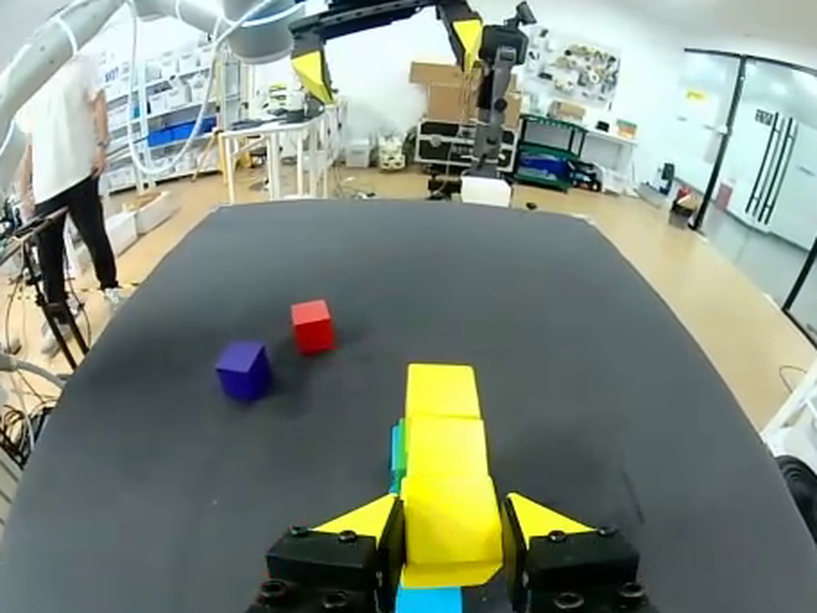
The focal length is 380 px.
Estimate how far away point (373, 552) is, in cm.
7.1
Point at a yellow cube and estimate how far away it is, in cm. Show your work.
Pixel: (441, 391)
Edges: (407, 391), (475, 391)
Size in pixels = 475 - 407 = 68 px
Real size ≈ 2.9 cm
Distance = focal length · real size / size in pixels = 380 · 2.9 / 68 = 16.2 cm
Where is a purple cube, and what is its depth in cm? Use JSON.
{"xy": [246, 375], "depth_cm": 23.3}
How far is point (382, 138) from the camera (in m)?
3.291
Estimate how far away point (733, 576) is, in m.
0.183
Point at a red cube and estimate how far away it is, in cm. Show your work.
Pixel: (309, 316)
Edges: (308, 301), (317, 353)
Size in pixels = √((317 - 308)² + (353 - 301)²) = 53 px
Real size ≈ 4.3 cm
Distance = focal length · real size / size in pixels = 380 · 4.3 / 53 = 30.8 cm
